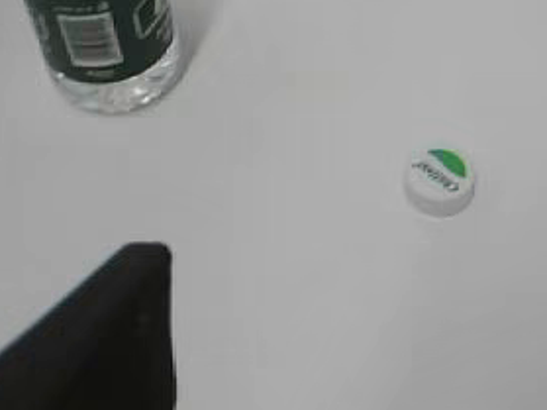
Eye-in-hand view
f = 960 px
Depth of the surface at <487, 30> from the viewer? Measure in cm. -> 47 cm
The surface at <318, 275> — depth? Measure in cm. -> 40 cm
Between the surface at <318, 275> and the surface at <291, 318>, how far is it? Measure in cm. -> 2 cm
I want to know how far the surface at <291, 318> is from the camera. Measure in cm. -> 39 cm
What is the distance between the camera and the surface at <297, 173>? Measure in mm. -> 430 mm
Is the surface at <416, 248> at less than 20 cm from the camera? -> No
